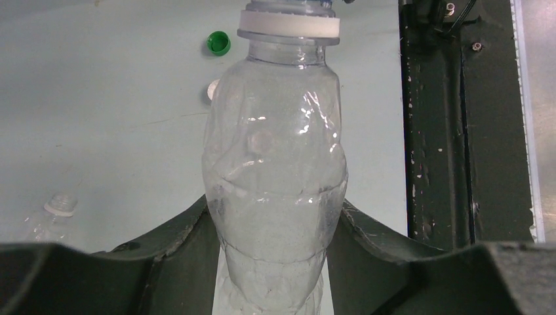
Query: narrower than 2 inches, the green cap?
A: No
B: Yes
Result: B
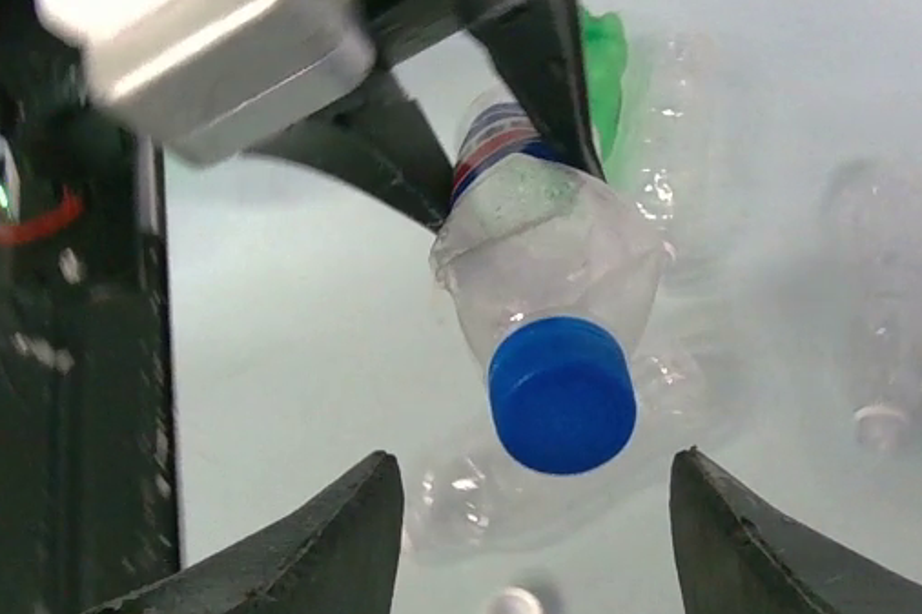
Query: narrower than 2 inches, the blue cap?
A: Yes
B: No
Result: A
